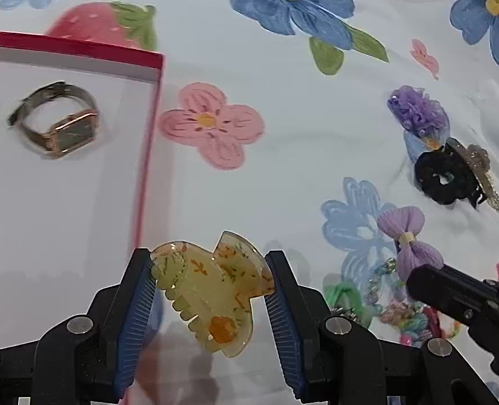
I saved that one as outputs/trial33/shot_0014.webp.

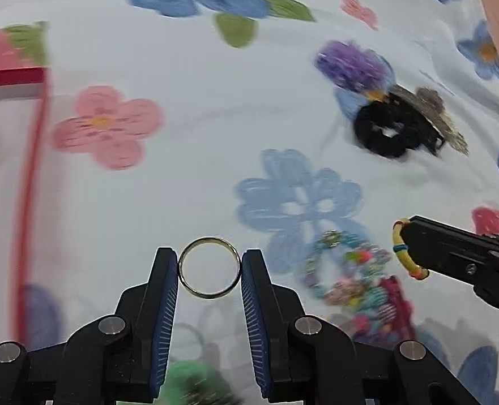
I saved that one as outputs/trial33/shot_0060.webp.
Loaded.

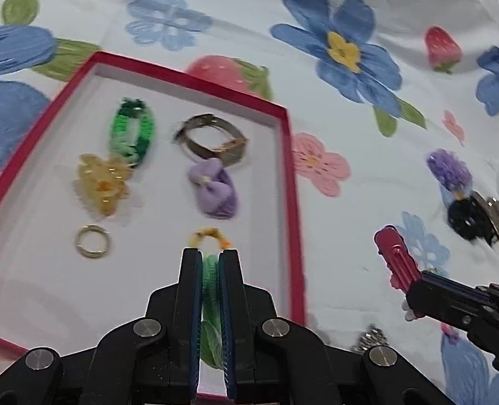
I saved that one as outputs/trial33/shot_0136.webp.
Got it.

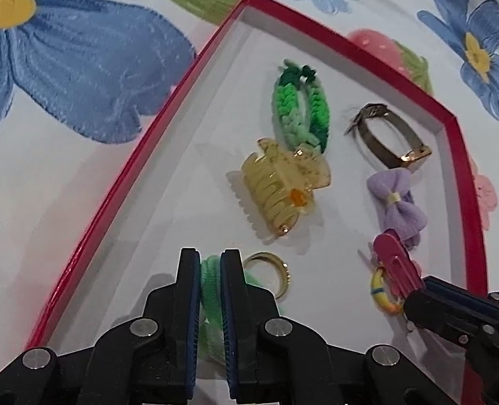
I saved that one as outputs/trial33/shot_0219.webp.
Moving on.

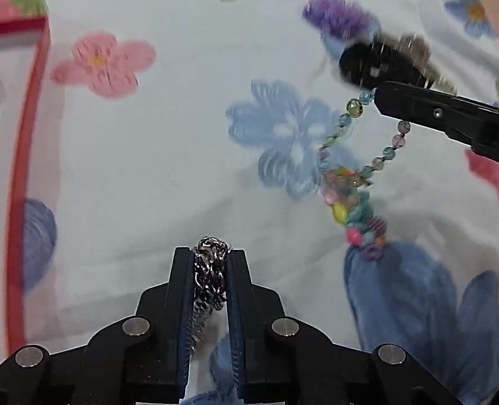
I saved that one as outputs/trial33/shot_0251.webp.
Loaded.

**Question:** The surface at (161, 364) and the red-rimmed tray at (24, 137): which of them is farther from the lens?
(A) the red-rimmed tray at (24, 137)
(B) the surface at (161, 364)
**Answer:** A

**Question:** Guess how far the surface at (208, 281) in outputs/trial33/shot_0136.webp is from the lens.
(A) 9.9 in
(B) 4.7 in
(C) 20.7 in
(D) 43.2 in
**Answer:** B

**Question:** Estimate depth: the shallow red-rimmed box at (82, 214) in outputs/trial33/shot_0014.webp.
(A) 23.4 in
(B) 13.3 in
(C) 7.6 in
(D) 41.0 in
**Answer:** C

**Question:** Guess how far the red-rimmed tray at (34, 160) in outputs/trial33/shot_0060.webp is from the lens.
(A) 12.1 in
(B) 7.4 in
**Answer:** B

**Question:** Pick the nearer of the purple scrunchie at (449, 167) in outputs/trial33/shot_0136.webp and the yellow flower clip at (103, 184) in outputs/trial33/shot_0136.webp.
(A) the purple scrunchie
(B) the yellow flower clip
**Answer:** B

